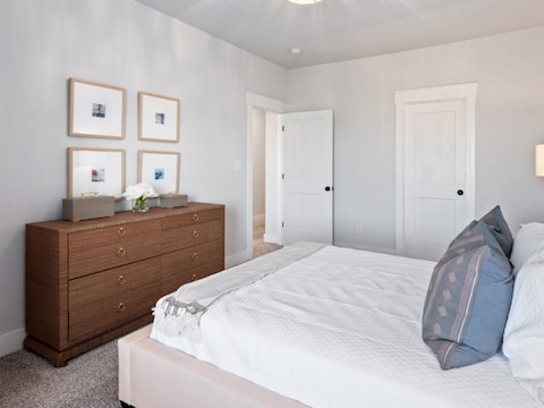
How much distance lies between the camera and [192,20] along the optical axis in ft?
11.2

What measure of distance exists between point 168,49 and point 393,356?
3.26 meters

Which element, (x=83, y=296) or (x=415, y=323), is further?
(x=83, y=296)

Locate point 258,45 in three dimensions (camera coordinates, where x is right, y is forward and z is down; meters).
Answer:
(-0.15, 4.08, -1.84)

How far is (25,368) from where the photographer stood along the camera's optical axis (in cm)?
214

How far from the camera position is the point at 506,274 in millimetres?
1137

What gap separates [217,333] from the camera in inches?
54.8

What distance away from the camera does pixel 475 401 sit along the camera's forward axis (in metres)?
0.93

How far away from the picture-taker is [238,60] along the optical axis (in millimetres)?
4165

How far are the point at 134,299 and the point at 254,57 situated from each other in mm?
3235

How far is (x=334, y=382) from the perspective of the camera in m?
1.12

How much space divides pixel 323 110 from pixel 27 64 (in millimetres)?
3350

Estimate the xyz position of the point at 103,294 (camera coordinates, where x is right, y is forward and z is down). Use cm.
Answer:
(-111, 235, 59)

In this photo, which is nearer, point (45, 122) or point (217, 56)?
point (45, 122)

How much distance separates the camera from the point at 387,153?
14.5 ft

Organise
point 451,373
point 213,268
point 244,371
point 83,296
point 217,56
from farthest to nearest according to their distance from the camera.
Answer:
point 217,56
point 213,268
point 83,296
point 244,371
point 451,373

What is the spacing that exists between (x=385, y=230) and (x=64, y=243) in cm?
359

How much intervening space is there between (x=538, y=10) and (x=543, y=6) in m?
0.09

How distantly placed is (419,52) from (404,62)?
0.20 meters

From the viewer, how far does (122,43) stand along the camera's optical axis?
2.95 metres

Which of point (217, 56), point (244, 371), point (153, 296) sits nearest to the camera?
point (244, 371)

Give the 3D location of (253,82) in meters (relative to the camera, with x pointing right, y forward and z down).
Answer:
(-0.23, 4.44, -1.54)
